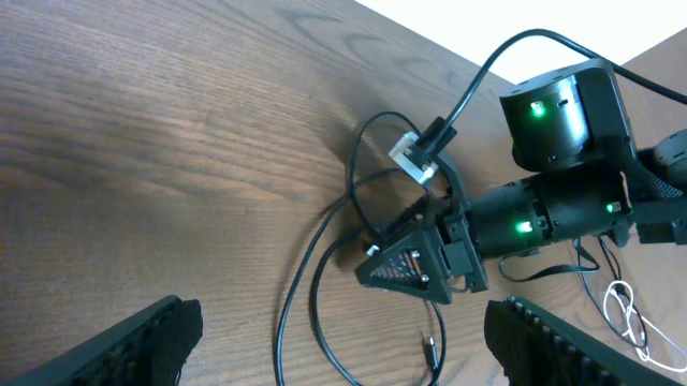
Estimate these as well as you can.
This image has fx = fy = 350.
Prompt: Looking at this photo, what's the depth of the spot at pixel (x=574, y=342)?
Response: 6.7cm

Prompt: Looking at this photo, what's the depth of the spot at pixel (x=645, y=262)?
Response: 83.5cm

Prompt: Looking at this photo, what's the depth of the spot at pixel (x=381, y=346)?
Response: 32.5cm

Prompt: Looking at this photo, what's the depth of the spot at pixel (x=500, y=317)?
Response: 9.6cm

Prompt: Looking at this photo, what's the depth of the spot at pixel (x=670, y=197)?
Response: 21.5cm

